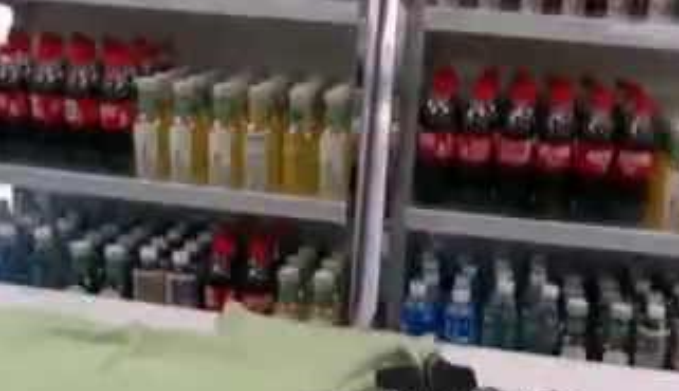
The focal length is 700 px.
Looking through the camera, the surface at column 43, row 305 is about 0.63 meters away.
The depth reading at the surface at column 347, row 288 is 1.27 meters.
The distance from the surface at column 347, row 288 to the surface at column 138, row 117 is 0.52 meters.
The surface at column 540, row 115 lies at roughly 1.27 meters from the camera.
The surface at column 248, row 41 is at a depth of 1.61 meters.
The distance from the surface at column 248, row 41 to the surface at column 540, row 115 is 0.69 meters.
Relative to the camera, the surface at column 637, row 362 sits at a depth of 1.24 meters.
